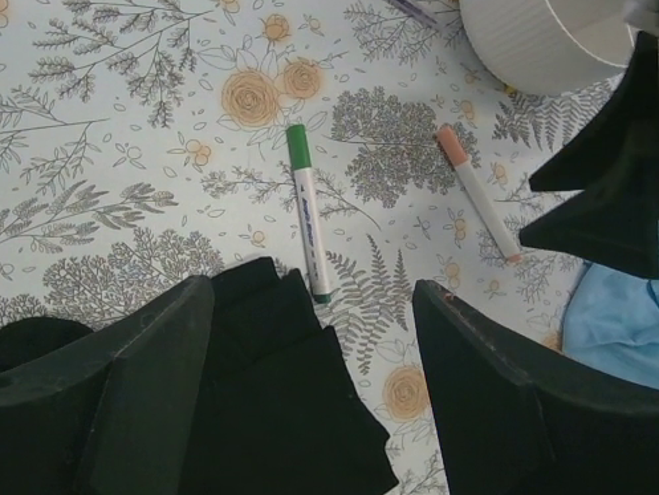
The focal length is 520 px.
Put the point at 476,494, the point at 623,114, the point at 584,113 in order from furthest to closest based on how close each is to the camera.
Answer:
the point at 584,113 → the point at 623,114 → the point at 476,494

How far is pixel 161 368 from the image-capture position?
0.10 meters

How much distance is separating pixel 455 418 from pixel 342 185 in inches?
10.87

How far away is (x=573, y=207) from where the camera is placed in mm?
295

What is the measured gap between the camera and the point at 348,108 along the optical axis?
1.231 ft

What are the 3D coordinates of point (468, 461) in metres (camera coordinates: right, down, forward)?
(0.026, 0.040, 0.099)

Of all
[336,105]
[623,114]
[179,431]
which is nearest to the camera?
[179,431]

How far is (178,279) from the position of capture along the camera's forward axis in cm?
32.5

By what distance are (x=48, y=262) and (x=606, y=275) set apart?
431mm

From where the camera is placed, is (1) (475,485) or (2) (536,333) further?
(2) (536,333)

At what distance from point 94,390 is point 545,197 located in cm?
43.6

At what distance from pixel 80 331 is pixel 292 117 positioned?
19.1cm

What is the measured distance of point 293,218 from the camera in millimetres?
357

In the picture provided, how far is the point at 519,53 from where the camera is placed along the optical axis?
14.55 inches

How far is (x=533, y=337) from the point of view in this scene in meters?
0.44

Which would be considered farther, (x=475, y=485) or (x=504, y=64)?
(x=504, y=64)

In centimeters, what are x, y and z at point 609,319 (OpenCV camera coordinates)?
(24.4, 6.2, 46.0)

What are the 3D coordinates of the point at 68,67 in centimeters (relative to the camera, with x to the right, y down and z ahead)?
(-15.7, -10.8, 30.2)

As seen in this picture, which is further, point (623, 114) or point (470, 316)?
point (623, 114)

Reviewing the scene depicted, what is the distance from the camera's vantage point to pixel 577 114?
1.529 feet

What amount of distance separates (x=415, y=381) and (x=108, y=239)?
0.778 feet

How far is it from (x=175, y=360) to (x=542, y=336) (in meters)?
0.39

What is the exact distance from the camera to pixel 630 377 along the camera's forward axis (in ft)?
1.48
